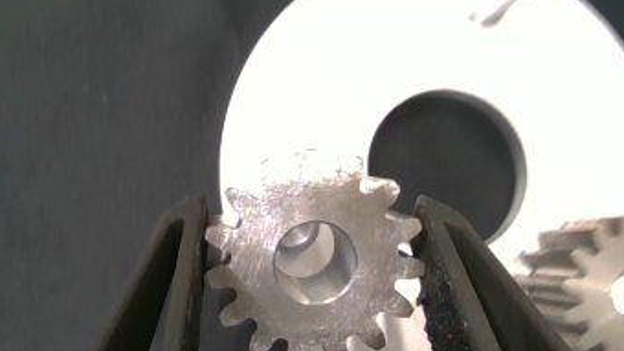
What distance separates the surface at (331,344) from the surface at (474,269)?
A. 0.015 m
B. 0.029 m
B
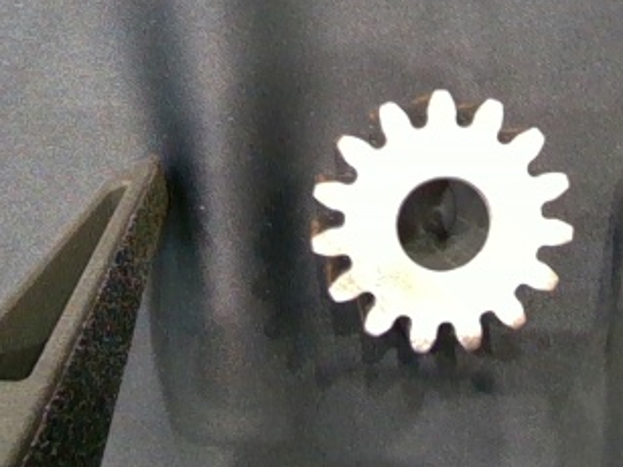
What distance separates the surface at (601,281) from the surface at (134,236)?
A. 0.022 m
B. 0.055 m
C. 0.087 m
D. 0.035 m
C
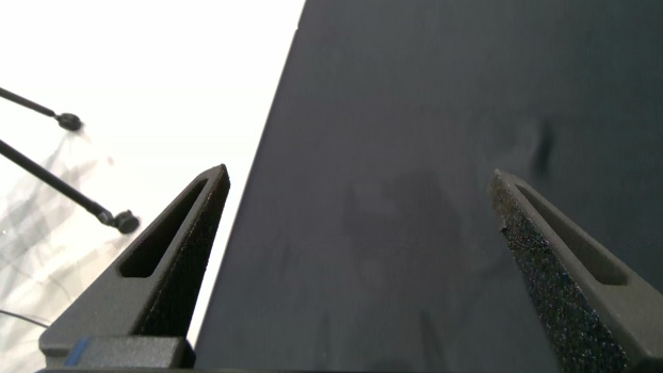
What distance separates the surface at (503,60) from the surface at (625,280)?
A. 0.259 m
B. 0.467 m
B
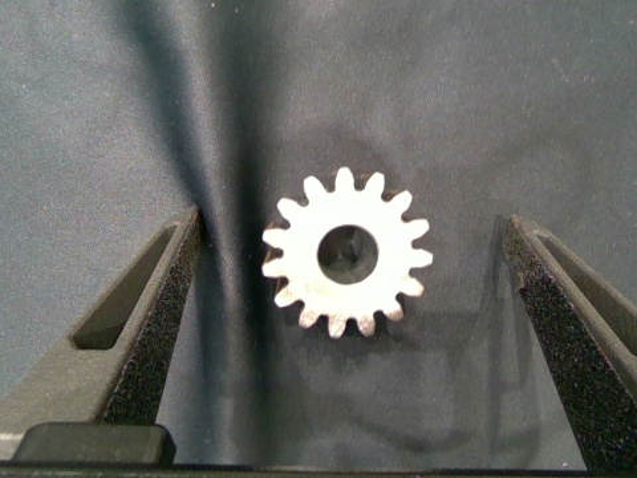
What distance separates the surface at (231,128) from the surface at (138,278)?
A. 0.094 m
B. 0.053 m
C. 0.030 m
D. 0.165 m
B
